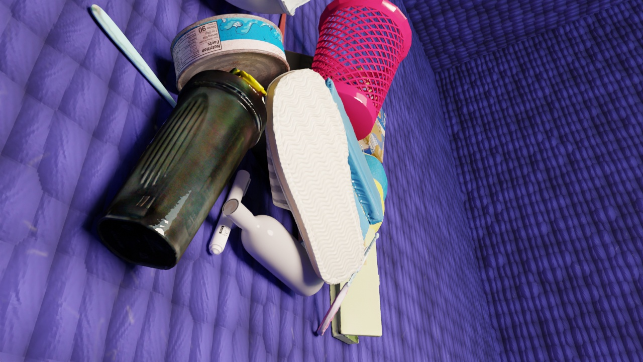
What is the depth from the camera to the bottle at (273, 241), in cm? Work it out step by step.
Edge pixels: (227, 201), (318, 291)
Physical size across the view ≈ 15.8 cm
Size in the image = √((318 - 227)² + (291 - 201)²) = 128 px
Focal length ≈ 460 px
Depth = focal length × physical size / size in the image = 460 × 15.8 / 128 = 56.8 cm
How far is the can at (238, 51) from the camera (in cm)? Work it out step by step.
Edge pixels: (171, 52), (284, 48)
Physical size across the view ≈ 13.2 cm
Size in the image = √((284 - 171)² + (52 - 48)²) = 113 px
Depth = focal length × physical size / size in the image = 460 × 13.2 / 113 = 53.7 cm
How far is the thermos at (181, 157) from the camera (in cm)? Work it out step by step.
Edge pixels: (242, 79), (122, 259)
Physical size across the view ≈ 20.8 cm
Size in the image = √((242 - 122)² + (259 - 79)²) = 216 px
Depth = focal length × physical size / size in the image = 460 × 20.8 / 216 = 44.3 cm
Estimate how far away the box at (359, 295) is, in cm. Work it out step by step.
Edge pixels: (375, 242), (379, 336)
Physical size across the view ≈ 15.7 cm
Size in the image = √((379 - 375)² + (336 - 242)²) = 94 px
Depth = focal length × physical size / size in the image = 460 × 15.7 / 94 = 76.8 cm
